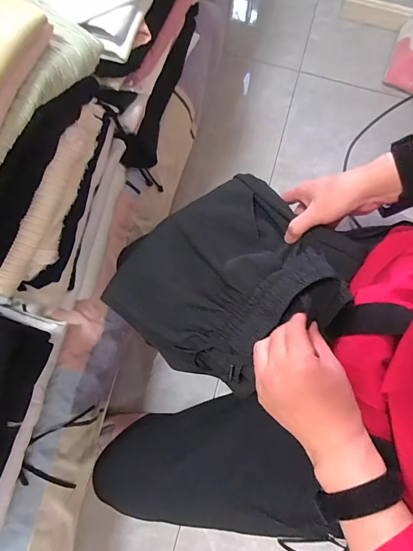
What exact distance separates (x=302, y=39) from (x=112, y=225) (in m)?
1.083

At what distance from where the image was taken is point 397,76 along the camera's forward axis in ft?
3.650

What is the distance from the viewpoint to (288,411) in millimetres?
316

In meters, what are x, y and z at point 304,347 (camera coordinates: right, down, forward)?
(0.087, 0.064, 0.317)

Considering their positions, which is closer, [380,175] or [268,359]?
[268,359]

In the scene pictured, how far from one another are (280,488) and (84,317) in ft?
1.209

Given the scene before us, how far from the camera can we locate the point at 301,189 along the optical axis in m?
0.453

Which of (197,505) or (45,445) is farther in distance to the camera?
(45,445)

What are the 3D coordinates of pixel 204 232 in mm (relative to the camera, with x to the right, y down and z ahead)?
(-3, -55, 449)

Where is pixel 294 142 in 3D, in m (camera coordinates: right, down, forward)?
(0.281, -0.421, 1.131)

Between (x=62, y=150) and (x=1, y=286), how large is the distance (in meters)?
0.162

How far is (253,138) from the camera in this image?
1.128 m

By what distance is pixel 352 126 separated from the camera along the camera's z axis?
111.9 cm

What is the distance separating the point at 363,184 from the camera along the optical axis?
38.8cm

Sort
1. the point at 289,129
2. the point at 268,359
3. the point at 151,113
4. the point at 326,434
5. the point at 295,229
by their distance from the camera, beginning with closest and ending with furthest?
the point at 326,434 < the point at 268,359 < the point at 295,229 < the point at 151,113 < the point at 289,129

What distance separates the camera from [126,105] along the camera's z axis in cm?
54.2

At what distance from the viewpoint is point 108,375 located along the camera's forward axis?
24.71 inches

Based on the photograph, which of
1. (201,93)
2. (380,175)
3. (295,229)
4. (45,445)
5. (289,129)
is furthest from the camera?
(289,129)

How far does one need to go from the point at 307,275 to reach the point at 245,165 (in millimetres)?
818

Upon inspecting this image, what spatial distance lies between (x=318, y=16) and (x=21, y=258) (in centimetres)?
135.9

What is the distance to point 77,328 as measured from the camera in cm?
56.3

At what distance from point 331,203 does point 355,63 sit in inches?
43.17

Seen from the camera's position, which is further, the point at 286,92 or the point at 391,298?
the point at 286,92
